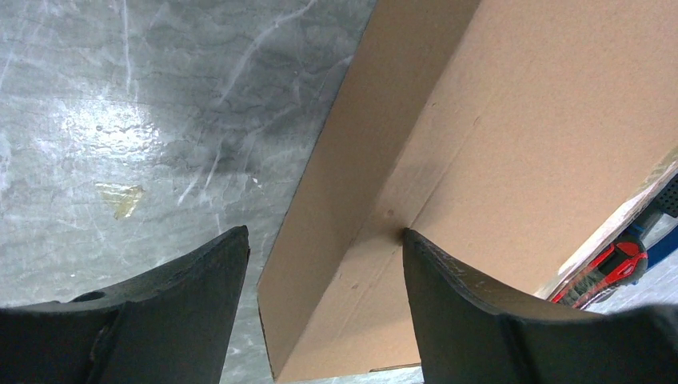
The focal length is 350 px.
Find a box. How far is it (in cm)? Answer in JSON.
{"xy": [500, 131], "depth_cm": 13.1}
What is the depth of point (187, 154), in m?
0.159
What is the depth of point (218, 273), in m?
0.112
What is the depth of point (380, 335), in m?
0.188
